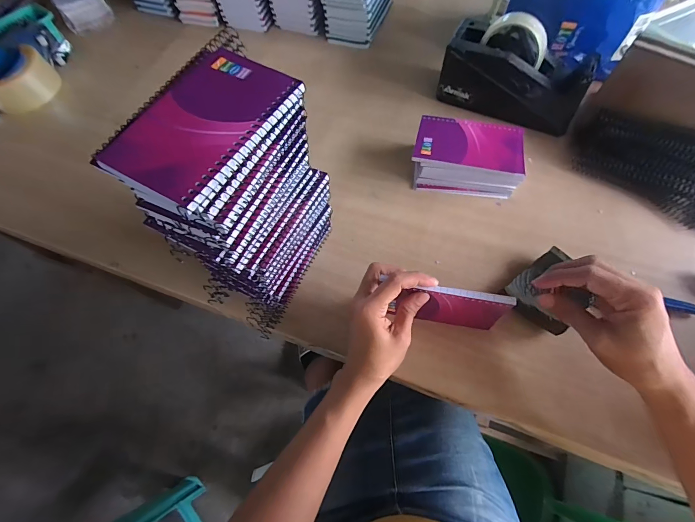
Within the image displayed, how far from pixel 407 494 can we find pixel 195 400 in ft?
3.671

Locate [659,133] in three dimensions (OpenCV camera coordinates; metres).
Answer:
(0.408, -0.167, 0.432)

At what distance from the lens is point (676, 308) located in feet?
1.254

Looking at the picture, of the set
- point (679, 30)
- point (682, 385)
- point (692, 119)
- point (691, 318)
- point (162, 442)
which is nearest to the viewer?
point (682, 385)

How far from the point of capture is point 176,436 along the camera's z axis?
49.85 inches

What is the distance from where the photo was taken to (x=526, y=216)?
0.450m

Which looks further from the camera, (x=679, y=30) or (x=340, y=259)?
(x=679, y=30)

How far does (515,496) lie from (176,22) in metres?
1.575

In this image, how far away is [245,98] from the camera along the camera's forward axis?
238mm

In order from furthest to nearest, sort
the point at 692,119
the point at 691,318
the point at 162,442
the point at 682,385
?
the point at 162,442
the point at 692,119
the point at 691,318
the point at 682,385

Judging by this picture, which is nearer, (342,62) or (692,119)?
(692,119)

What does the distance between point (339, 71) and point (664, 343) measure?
0.606 metres

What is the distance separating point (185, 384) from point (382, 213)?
4.035 feet

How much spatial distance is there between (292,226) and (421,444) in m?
0.377

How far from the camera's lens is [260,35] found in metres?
0.685

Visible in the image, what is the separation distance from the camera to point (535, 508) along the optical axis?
1.001m

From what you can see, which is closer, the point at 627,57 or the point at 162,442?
the point at 627,57

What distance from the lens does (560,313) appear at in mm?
301

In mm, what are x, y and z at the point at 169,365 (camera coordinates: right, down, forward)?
(-717, 422, 1330)

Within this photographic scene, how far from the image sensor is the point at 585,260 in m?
0.291

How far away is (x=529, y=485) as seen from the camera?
1022mm

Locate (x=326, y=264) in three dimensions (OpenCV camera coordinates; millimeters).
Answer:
(-27, 4, 432)

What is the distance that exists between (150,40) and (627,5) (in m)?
0.847
